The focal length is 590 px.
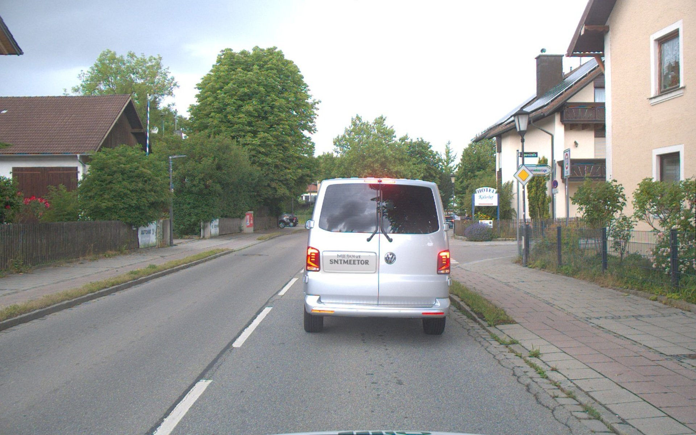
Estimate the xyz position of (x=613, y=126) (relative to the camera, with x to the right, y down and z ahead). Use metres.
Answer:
(7.57, -2.43, 17.06)

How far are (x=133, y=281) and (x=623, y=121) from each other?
1353 cm

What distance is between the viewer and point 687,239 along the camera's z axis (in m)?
10.4

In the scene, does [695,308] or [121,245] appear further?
[121,245]

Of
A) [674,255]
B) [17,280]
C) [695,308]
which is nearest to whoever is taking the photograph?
[695,308]

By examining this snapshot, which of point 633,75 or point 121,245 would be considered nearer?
point 633,75

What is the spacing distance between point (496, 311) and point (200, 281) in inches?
277

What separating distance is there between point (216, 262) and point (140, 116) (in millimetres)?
27138

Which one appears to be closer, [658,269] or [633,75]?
[658,269]

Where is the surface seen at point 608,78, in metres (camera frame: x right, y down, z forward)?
(7.51, -3.81, 17.23)

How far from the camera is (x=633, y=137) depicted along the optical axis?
16.0 meters

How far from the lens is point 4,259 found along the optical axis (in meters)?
13.0

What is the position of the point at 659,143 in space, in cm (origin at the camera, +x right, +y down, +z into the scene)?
(777, -172, 1488)

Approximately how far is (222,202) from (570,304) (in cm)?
2888

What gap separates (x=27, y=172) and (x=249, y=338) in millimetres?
33170

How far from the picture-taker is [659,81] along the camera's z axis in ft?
49.1

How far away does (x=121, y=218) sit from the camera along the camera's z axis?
20276mm

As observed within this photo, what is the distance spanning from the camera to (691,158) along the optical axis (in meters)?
13.6

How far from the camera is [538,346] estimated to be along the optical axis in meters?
6.75

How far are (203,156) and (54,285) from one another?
21145 millimetres

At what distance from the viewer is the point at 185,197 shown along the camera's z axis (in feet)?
106

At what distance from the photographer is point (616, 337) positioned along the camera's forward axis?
7165 mm

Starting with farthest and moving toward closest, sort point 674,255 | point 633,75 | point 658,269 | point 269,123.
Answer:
point 269,123
point 633,75
point 658,269
point 674,255
